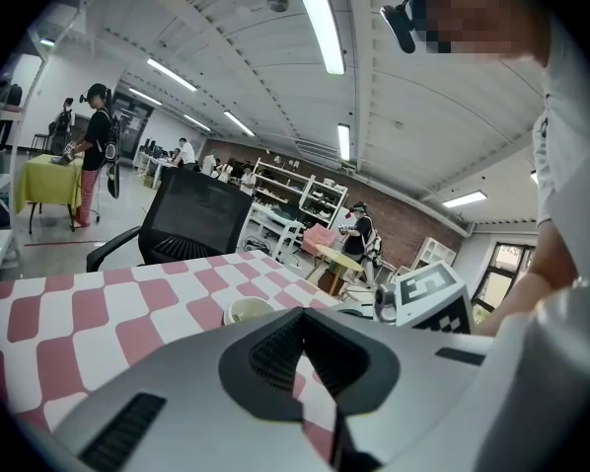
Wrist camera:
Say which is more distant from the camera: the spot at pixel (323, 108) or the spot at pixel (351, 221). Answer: spot at pixel (351, 221)
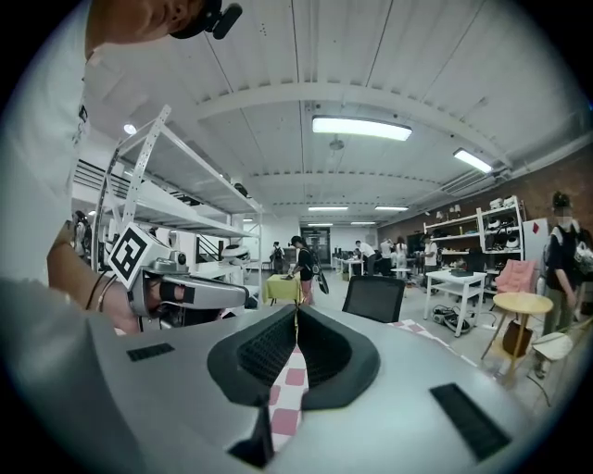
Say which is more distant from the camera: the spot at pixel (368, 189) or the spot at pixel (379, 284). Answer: spot at pixel (368, 189)
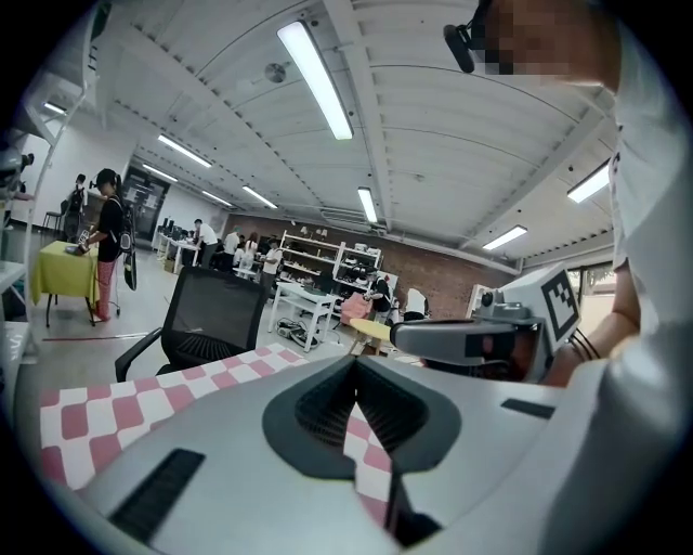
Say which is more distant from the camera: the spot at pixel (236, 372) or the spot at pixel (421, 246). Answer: spot at pixel (421, 246)
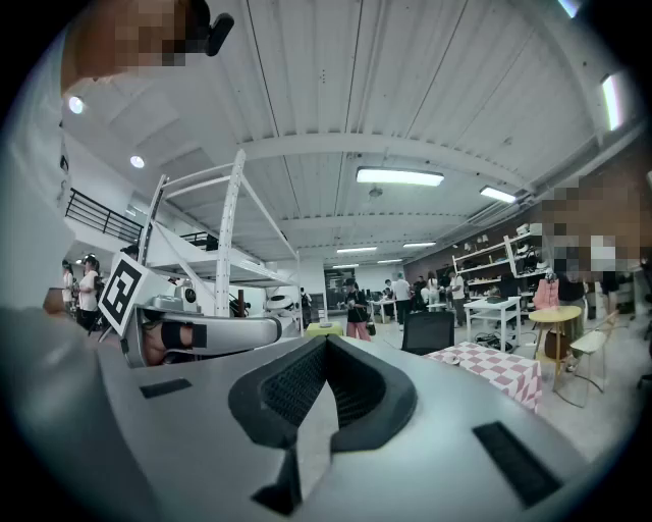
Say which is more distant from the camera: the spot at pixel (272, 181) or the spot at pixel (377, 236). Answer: spot at pixel (377, 236)
